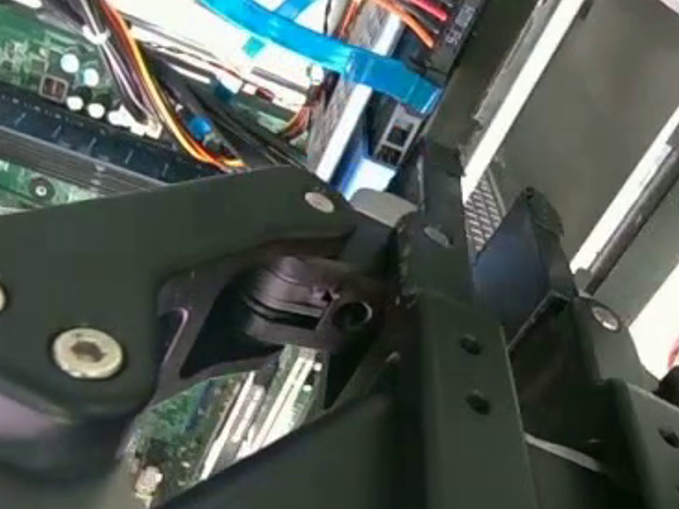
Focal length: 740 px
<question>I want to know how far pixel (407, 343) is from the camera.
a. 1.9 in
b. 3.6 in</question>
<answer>b. 3.6 in</answer>
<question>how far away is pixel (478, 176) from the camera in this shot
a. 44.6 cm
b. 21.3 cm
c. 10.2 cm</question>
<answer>b. 21.3 cm</answer>
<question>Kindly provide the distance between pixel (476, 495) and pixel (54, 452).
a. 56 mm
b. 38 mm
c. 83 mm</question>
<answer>b. 38 mm</answer>
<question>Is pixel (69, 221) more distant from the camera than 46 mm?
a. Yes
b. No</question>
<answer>a. Yes</answer>
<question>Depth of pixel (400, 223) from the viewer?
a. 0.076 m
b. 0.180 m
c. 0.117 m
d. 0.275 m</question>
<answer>c. 0.117 m</answer>
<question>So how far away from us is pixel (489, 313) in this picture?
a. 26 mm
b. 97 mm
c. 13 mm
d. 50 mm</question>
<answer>b. 97 mm</answer>
